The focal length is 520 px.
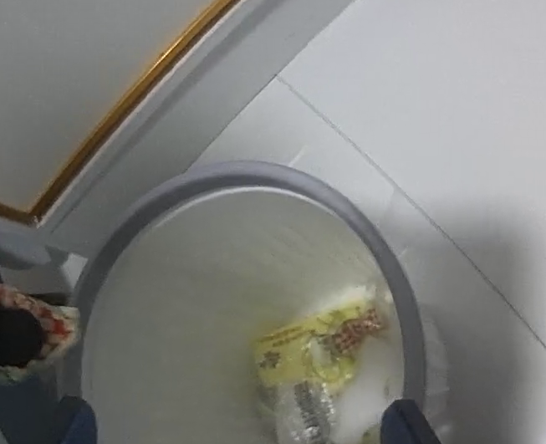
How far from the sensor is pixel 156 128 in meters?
0.486

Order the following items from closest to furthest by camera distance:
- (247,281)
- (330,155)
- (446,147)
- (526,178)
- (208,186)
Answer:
(208,186), (247,281), (526,178), (446,147), (330,155)

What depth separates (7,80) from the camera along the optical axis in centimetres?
36.5

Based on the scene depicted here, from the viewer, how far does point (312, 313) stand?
1.245 ft

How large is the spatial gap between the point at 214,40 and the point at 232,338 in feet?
0.858

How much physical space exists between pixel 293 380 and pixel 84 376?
0.174m

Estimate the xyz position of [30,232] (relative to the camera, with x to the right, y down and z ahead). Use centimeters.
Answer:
(-24.3, 0.7, 47.7)

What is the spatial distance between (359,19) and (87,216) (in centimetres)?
34.9

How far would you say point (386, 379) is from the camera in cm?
35.2

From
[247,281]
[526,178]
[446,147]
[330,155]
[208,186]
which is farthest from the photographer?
[330,155]

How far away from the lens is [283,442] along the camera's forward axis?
37.3 centimetres

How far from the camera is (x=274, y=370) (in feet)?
1.271

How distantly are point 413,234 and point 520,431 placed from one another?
0.181 meters

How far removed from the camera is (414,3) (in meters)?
0.475

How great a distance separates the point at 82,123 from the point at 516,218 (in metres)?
0.381

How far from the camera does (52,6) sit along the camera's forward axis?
0.345 m

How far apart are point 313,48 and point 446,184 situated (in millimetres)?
206

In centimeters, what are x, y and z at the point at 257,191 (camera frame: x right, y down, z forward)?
(-0.7, -1.5, 25.0)

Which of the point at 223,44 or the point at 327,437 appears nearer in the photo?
the point at 327,437

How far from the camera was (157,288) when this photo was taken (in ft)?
0.967

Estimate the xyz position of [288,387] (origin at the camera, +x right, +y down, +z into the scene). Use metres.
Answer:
(0.013, 0.127, 0.382)

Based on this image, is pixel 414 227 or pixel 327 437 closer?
pixel 327 437

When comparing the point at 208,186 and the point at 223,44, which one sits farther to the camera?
the point at 223,44
